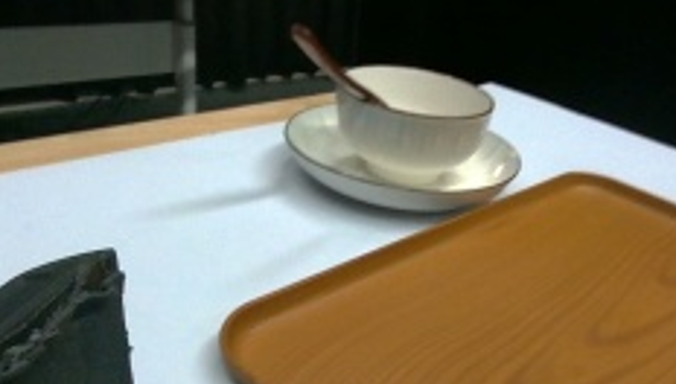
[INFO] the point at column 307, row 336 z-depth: 12.0 inches
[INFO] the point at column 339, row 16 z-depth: 112.1 inches
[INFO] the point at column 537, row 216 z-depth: 17.9 inches
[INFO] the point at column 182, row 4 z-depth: 73.7 inches
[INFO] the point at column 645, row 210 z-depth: 19.2 inches
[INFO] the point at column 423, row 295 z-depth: 13.7 inches
